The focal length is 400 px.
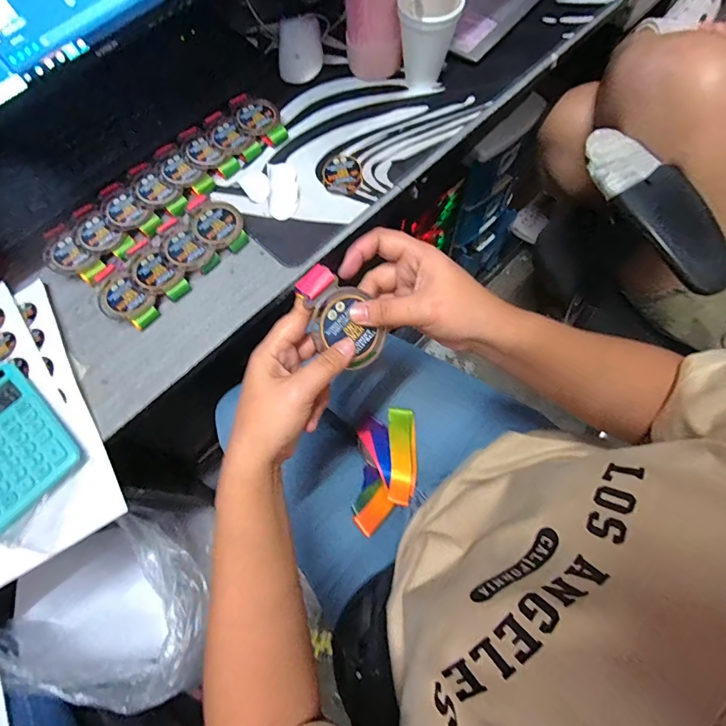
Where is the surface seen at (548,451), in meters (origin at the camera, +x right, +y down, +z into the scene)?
(0.190, 0.091, 0.428)

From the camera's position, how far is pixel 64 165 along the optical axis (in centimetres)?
49.5

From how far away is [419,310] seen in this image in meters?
0.295

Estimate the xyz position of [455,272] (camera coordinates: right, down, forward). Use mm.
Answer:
(69, -69, 309)

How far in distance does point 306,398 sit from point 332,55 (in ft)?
1.867

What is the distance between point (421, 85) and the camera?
553mm

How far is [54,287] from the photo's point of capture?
0.456m

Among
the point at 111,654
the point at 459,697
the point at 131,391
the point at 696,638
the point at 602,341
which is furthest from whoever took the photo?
the point at 111,654

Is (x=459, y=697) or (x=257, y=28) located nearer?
(x=459, y=697)

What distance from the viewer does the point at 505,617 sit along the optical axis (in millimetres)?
250

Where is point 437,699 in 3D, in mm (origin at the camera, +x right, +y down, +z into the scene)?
(42, 192, 236)

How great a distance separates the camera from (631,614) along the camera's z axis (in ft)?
0.699

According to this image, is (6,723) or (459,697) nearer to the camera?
(459,697)

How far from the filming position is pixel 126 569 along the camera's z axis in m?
0.668

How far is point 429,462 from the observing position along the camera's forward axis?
1.644 feet

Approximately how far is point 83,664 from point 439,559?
0.505m

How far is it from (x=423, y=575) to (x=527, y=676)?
0.155 meters

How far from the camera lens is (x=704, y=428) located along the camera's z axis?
0.310 m

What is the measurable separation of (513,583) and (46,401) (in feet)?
1.483

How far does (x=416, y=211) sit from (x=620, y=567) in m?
0.609

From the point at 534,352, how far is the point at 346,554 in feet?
1.042

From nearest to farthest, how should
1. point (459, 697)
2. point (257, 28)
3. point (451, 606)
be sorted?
point (459, 697), point (451, 606), point (257, 28)

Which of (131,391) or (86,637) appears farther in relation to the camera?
(86,637)
